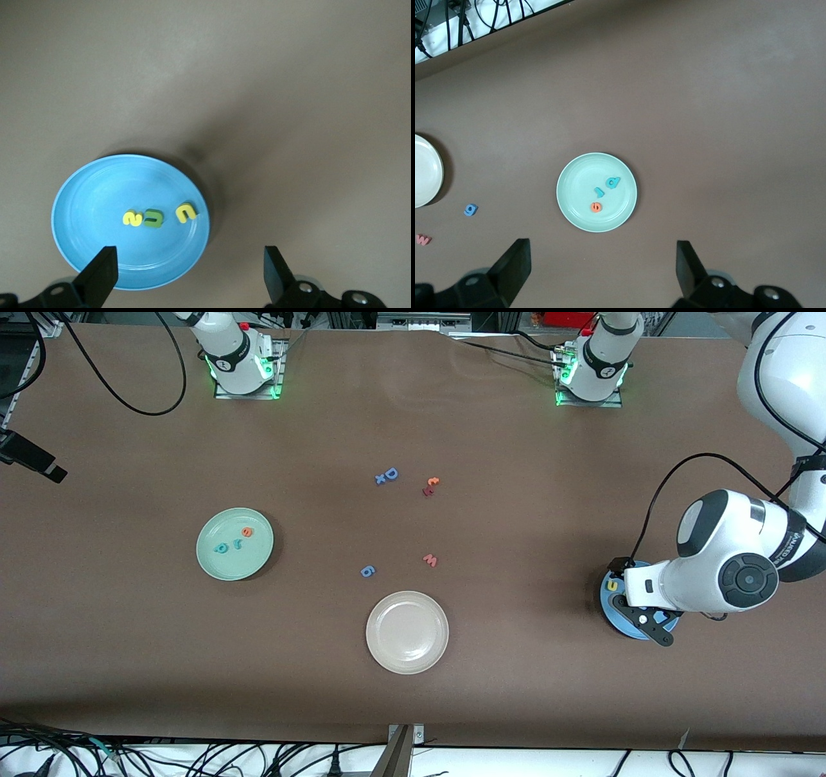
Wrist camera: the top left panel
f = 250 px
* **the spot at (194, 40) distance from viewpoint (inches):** 11.2
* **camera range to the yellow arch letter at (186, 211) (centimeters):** 33.4
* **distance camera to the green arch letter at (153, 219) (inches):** 13.1
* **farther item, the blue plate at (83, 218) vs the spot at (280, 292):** blue plate at (83, 218)
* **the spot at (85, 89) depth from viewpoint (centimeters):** 28.8
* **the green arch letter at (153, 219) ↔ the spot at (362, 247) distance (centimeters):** 32.2
